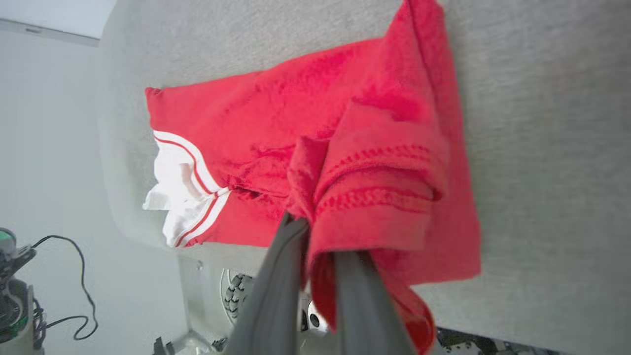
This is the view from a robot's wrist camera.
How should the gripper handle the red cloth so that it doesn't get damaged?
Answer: Grip a fold of it gently and lift slowly so it doesn't snag or stretch.
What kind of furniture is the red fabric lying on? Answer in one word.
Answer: Table
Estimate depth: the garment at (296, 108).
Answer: 17.5 centimetres
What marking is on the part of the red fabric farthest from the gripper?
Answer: White with a thin red stripe
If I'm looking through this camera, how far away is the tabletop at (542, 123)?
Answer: 10.4 centimetres
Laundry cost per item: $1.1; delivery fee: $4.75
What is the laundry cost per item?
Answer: $1.1 per item
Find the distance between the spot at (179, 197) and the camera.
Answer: 27.3 centimetres
